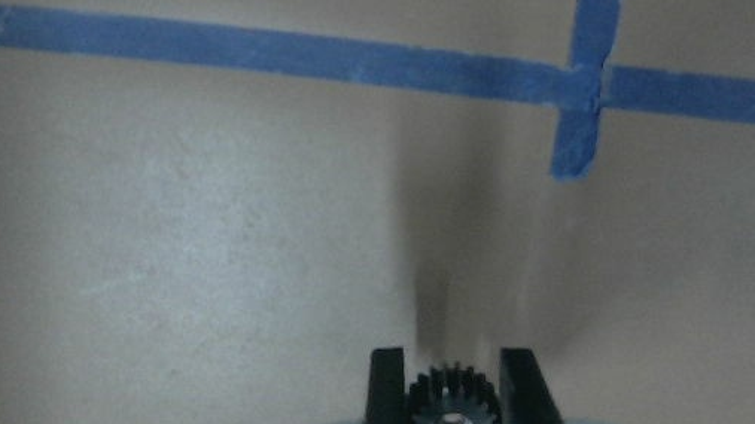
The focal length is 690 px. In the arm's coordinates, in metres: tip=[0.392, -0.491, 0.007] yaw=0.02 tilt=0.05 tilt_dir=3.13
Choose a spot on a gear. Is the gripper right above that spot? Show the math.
Gear: at (451, 399)
Spot straight below the gripper: (451, 391)
Gap right in the picture: about 0.000 m
Gap up in the picture: about 0.003 m
Picture right, in the arm's axes = (cos(yaw), sin(yaw)) = (cos(0.02), sin(0.02)) = (1.000, 0.020)
Picture up, in the arm's axes = (-sin(yaw), cos(yaw)) = (-0.020, 1.000)
Move = gap right * picture right + gap up * picture up = 0.000 * (1.000, 0.020) + 0.003 * (-0.020, 1.000) = (0.000, 0.003) m
New position = tip + move = (0.392, -0.491) + (0.000, 0.003) = (0.392, -0.488) m
Distance to move = sqrt(0.000^2 + 0.003^2) = 0.003 m
Lined up (within 0.02 m)? 0.003 < 0.02, so yes
